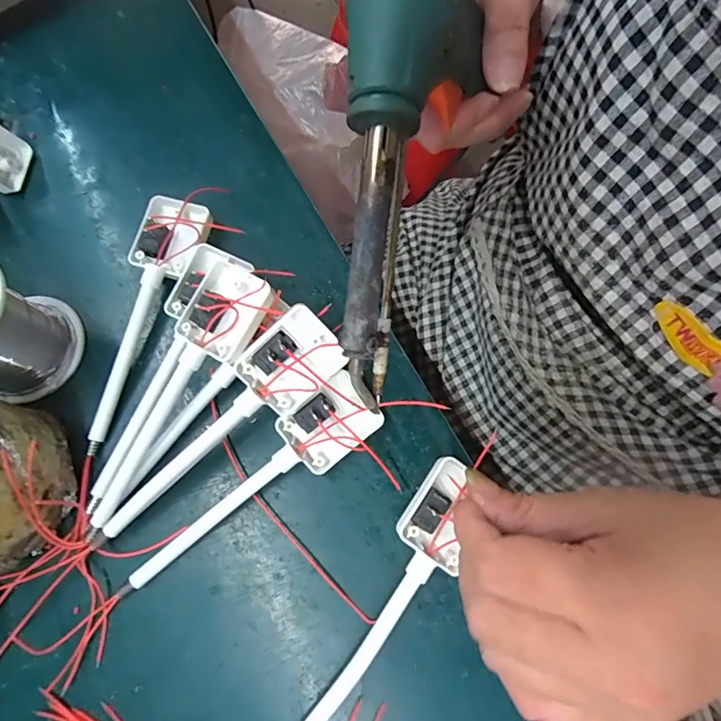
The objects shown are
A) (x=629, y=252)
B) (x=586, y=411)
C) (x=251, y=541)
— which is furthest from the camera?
(x=586, y=411)

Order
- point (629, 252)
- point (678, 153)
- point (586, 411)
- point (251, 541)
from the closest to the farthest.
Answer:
point (678, 153)
point (629, 252)
point (251, 541)
point (586, 411)

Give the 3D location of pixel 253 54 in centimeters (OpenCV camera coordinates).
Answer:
(-14.1, -40.3, 60.3)

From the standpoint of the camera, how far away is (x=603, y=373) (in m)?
0.276

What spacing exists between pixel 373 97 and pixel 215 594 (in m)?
0.236

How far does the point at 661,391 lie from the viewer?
0.895 ft

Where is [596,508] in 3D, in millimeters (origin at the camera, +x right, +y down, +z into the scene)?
(91, 57, 177)

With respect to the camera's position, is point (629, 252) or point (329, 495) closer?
point (629, 252)

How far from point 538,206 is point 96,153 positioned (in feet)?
0.973

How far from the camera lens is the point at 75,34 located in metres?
0.346

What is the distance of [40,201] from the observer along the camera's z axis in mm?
310

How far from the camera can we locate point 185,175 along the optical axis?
31.0 centimetres

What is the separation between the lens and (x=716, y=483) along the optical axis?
10.61 inches

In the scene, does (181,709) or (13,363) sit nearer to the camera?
(181,709)

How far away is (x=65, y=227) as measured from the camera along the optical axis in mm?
303

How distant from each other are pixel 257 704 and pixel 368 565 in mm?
83

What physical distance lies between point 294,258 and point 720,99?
0.696 feet

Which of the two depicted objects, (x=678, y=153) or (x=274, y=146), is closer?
(x=678, y=153)

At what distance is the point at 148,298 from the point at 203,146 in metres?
0.122

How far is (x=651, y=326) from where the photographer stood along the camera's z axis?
0.721 feet

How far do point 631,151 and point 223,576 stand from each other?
0.280 meters

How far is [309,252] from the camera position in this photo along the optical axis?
287mm

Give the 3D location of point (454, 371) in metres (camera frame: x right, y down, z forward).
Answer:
(0.074, 0.009, 0.359)
